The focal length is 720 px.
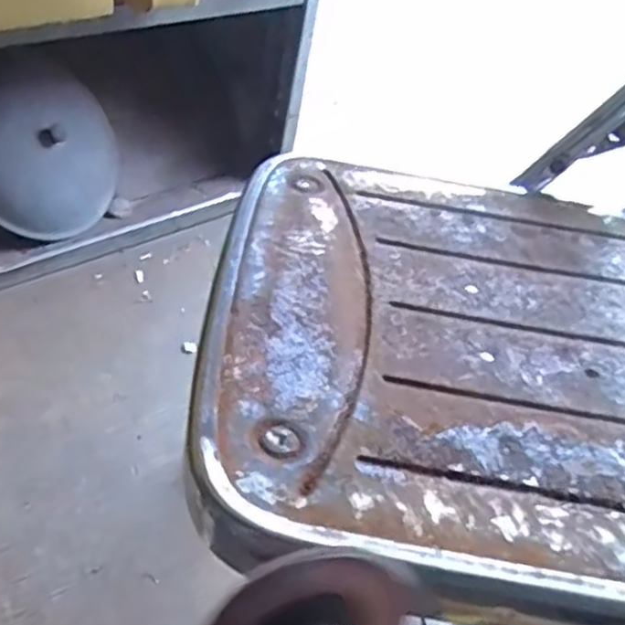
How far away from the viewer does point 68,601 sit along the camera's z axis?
0.69 meters

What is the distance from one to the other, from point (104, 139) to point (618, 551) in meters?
0.93

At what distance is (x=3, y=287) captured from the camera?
98.1 centimetres

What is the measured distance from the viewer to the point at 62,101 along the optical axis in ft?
3.20

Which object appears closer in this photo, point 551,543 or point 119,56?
point 551,543

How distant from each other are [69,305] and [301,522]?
786mm

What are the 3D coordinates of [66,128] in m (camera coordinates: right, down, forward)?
(-0.362, -0.271, 1.008)

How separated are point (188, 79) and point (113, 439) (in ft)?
1.81

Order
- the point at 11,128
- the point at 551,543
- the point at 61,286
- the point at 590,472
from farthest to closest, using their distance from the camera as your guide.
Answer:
the point at 61,286 > the point at 11,128 > the point at 590,472 > the point at 551,543

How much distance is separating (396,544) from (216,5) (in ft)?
2.83

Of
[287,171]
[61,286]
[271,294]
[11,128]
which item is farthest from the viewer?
[61,286]

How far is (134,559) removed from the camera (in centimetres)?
73.3

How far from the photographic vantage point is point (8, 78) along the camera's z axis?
895mm

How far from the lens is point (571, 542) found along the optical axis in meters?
0.34

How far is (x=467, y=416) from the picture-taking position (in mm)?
389

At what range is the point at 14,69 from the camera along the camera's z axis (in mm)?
891

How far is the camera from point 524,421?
395 mm

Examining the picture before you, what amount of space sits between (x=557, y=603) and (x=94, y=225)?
3.059ft

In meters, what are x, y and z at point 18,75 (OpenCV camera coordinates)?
(-0.390, -0.316, 0.902)

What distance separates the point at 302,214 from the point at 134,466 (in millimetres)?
446

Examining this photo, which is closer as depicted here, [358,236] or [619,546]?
[619,546]

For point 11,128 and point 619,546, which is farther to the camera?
point 11,128

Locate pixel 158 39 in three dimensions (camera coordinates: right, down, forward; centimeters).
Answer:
(-21.4, -37.9, 96.2)
